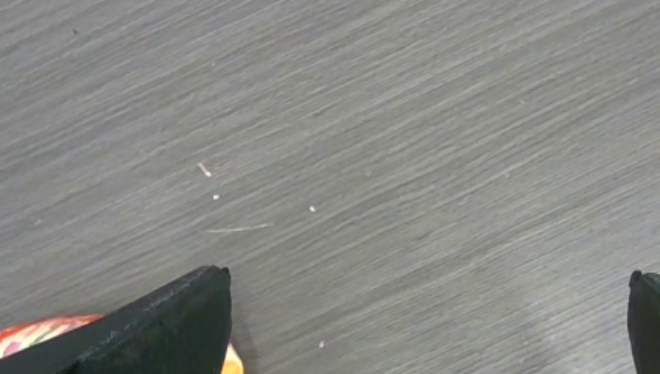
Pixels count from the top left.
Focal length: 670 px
Operator: Less than 20 centimetres between the lens and pixel (184, 342)?
Robot: Yes
Operator: Nearer to camera: pixel (16, 194), or pixel (517, 137)?
Robot: Pixel (517, 137)
Operator: is the camera less than 80 centimetres away from pixel (393, 273)
Robot: Yes
Operator: How far would I have to move to get from pixel (589, 331) to pixel (628, 245) in a straight line? A rough figure will do. Spell it out.
Robot: Five centimetres
Operator: How far are pixel (393, 273) and pixel (184, 342) from each other? A rough figure will do. Spell it out.
Robot: Twenty-three centimetres
Operator: What's the camera-distance offset of pixel (399, 130) beyond pixel (589, 331)? A rough figure will do. Spell it out.
Robot: Five centimetres
Operator: What's the straight distance from pixel (16, 194) over to pixel (517, 137)? A rough figure will do. Spell it out.
Robot: Twenty-nine centimetres
Operator: Pixel (628, 245): more than 20 centimetres from the lens or not?
Robot: Yes
